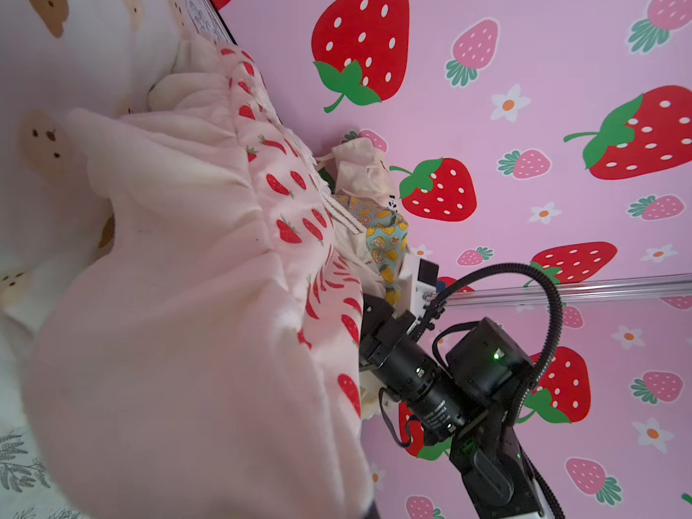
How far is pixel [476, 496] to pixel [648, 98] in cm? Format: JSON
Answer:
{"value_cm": 62.7}
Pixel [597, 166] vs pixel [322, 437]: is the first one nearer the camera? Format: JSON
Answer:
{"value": false}
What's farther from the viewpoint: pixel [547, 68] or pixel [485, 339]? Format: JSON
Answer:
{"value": "pixel [547, 68]"}
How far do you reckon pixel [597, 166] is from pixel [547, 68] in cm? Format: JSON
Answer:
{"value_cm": 22.5}
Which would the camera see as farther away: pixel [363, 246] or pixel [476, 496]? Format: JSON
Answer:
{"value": "pixel [363, 246]"}
